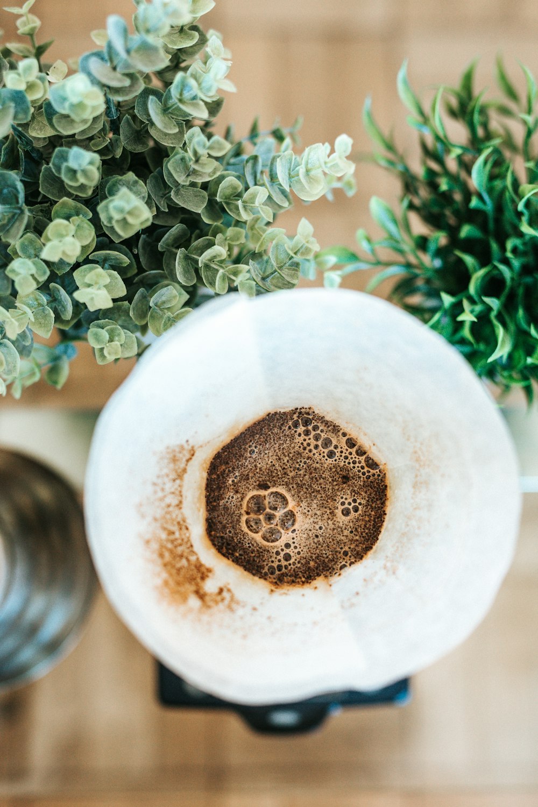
how wide would u say the white paper coffee filter is
[centimeters] Roughly is fine.
=> Something like 14 cm.
Of the black kitchen scale and the white paper coffee filter, which lies nearer to the camera?
=> That would be the white paper coffee filter.
Kindly provide the distance between the black kitchen scale near (278, 712) and the white paper coffee filter near (366, 402). [centimeters] Roughly is fine.
=> I'd say 24 cm.
